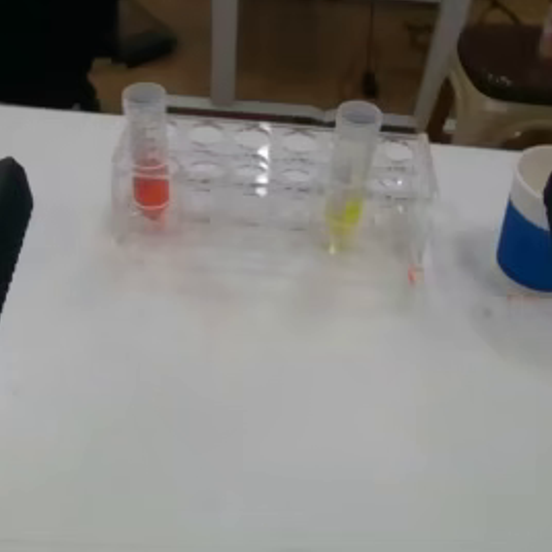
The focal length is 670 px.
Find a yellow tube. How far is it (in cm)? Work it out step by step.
Position in the image: (349, 176)
Edge pixels: (336, 252), (362, 100)
Apparent size = √((362 − 336)² + (252 − 100)²) = 154 px
True size ≈ 12.0 cm
Distance = focal length × true size / apparent size = 670 × 12.0 / 154 = 52.2 cm
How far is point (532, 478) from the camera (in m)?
0.389
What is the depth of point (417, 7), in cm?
264.6
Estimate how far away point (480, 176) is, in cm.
60.7
